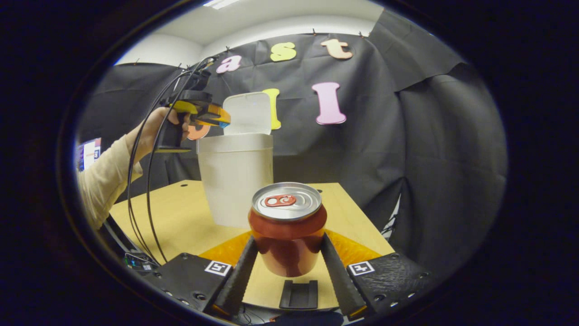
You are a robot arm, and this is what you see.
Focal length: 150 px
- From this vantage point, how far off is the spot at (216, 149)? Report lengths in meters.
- 0.335 meters
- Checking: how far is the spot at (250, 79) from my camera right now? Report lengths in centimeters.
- 81.9 centimeters
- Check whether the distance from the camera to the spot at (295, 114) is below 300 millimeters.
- no
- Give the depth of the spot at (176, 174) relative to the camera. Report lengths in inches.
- 38.9 inches
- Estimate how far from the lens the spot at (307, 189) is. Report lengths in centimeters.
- 12.2 centimeters
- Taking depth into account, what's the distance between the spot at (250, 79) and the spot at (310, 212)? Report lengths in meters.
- 1.077 meters
